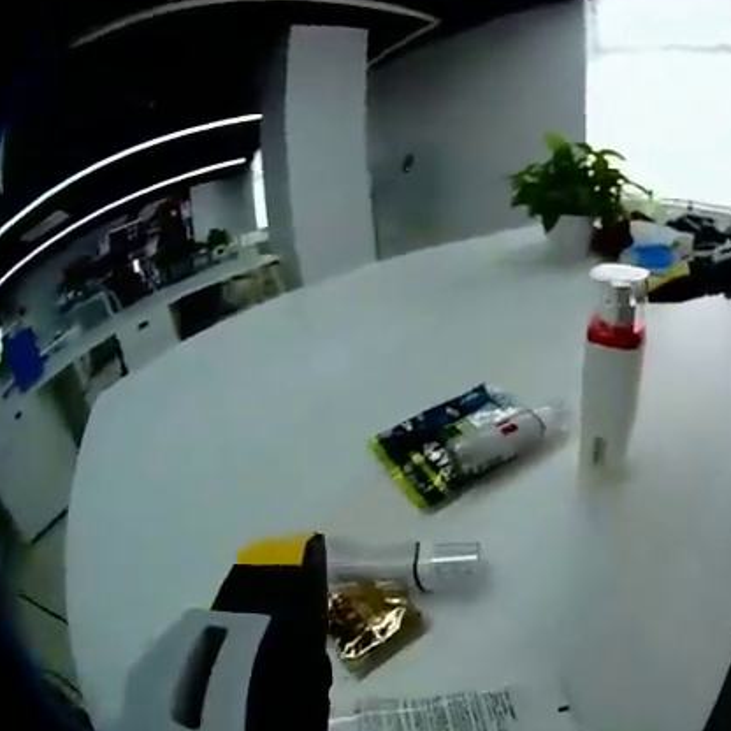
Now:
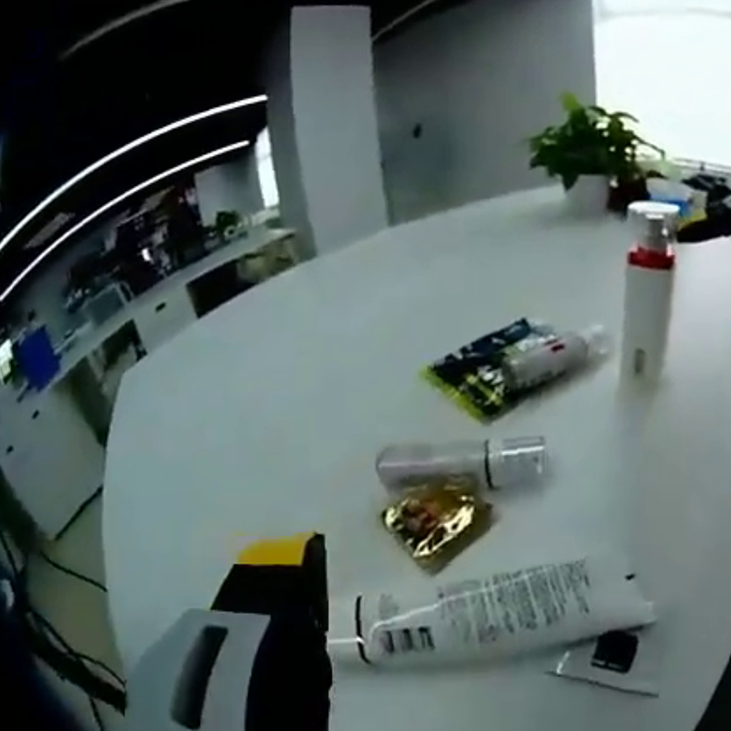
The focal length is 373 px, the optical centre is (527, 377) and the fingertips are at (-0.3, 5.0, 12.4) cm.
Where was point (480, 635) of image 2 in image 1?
out of view
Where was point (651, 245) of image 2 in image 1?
[616, 318]
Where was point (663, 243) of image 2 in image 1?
[630, 315]
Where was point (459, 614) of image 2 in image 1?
out of view
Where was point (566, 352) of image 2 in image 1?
[519, 434]
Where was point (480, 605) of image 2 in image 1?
[397, 726]
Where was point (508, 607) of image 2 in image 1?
out of view
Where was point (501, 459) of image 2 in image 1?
[431, 567]
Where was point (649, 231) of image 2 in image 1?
[615, 299]
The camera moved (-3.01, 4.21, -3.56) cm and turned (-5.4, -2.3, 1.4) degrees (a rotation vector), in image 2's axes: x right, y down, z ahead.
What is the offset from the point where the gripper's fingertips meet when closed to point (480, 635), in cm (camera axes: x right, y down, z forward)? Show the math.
Match in image 1: out of view, so can't triangulate
Estimated depth ~ 15.1 cm
Right of the camera ~ -2.3 cm
Down from the camera ~ 12.7 cm
From the fingertips = (right, down, depth) - fingertips = (-2.3, 12.7, 15.1) - (-0.3, 5.0, 12.4) = (-2.0, 7.7, 2.7) cm
Would closing now pinch that exact spot? no
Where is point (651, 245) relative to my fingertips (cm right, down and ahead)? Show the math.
Match in image 1: (616, 318)
Lens distortion: too large to triangulate
Estimated depth ~ 26.6 cm
Right of the camera ~ 9.6 cm
Down from the camera ~ -10.3 cm
From the fingertips = (right, down, depth) - fingertips = (9.6, -10.3, 26.6) - (-0.3, 5.0, 12.4) = (9.9, -15.3, 14.2) cm
Would closing now pinch that exact spot? no
